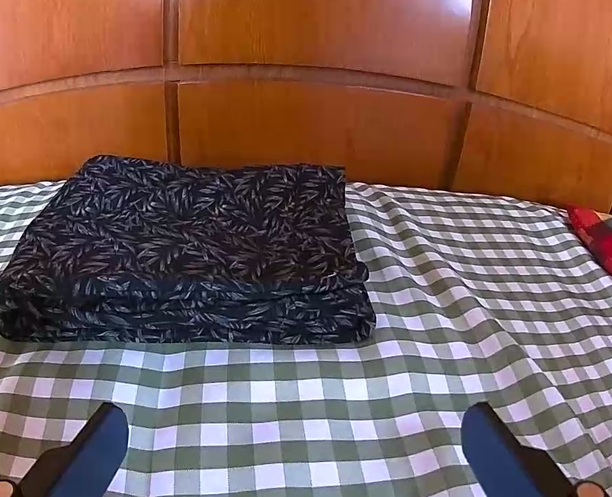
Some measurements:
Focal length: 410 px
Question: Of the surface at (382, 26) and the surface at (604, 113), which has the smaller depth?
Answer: The surface at (382, 26).

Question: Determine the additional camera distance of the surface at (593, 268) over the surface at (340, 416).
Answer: 18.8 cm.

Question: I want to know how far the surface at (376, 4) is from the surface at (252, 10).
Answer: 15.4 cm.

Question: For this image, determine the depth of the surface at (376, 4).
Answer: 43.9 cm.

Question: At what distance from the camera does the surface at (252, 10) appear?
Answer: 42.9 cm.

